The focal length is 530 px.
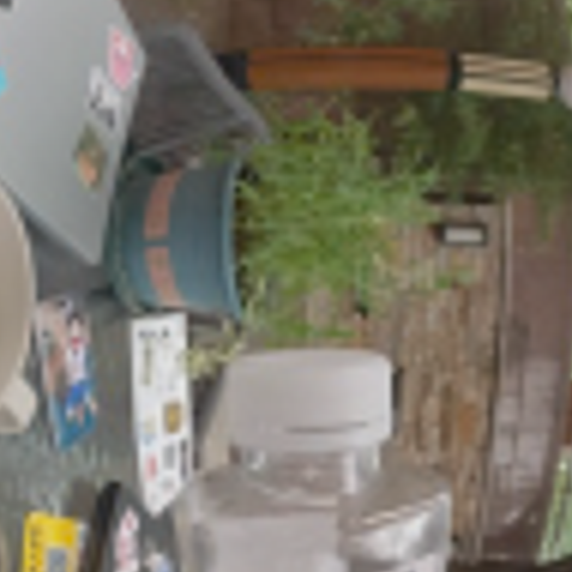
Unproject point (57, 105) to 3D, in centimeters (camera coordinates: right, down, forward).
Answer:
(-15.8, -13.2, 32.8)

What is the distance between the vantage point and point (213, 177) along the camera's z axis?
1.404 feet

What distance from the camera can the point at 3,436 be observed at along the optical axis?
0.276 m

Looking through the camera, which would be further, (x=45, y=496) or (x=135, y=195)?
(x=135, y=195)

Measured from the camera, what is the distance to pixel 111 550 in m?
0.358

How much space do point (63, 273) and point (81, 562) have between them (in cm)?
21.9

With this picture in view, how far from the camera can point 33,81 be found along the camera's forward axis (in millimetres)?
298

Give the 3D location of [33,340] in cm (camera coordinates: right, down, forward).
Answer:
(-16.7, 2.9, 31.7)

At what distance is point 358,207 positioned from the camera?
41.3cm

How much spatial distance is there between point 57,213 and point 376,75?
215.2 cm

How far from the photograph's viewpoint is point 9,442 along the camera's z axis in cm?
28.1

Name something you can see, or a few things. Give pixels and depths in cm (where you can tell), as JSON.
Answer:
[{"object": "blue container", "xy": [183, 237], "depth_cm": 42.1}, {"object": "wooden structure", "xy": [532, 346]}]

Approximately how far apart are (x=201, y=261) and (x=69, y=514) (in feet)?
0.728

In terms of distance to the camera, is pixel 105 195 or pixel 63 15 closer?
pixel 63 15

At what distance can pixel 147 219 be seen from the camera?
42.8 centimetres

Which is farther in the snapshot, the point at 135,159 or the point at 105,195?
the point at 135,159

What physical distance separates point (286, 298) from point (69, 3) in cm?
30.2

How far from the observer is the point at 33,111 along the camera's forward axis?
0.988 feet
